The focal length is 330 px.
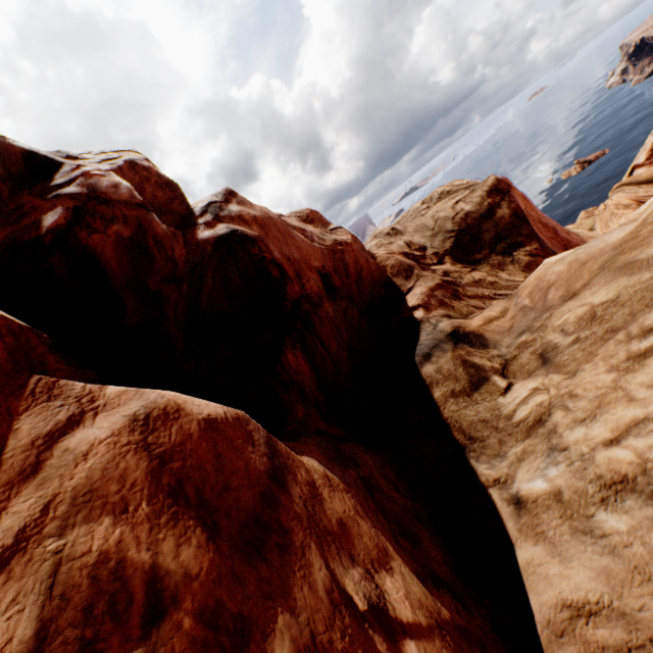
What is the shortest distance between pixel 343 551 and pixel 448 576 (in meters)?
1.90

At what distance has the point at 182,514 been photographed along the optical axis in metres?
2.57

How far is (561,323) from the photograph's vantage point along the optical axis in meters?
6.03

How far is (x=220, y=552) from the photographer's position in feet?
8.23

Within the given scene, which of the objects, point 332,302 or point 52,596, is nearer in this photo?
point 52,596

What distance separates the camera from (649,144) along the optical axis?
57344 millimetres

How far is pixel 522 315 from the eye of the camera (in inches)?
292

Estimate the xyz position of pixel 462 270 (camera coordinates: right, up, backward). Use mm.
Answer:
(5365, 2190, -12859)

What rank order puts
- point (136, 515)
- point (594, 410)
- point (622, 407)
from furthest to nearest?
point (594, 410) → point (622, 407) → point (136, 515)

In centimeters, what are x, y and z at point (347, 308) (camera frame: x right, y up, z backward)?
(67, 57, -1045)

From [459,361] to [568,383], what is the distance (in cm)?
229

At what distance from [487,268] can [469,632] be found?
11715 mm

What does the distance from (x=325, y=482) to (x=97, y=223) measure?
558cm

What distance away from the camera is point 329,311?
9.26 m

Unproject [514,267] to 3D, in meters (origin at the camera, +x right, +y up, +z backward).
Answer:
(7.03, 2.19, -12.19)

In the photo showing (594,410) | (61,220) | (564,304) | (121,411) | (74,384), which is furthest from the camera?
(564,304)

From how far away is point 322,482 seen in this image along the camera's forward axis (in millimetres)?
4062

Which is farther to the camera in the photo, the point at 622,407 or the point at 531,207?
the point at 531,207

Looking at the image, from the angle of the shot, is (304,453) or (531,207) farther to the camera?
(531,207)

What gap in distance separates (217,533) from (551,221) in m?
19.0

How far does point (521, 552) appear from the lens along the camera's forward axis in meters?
4.40

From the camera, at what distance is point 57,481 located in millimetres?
2510

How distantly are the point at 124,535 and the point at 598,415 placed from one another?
17.7 feet
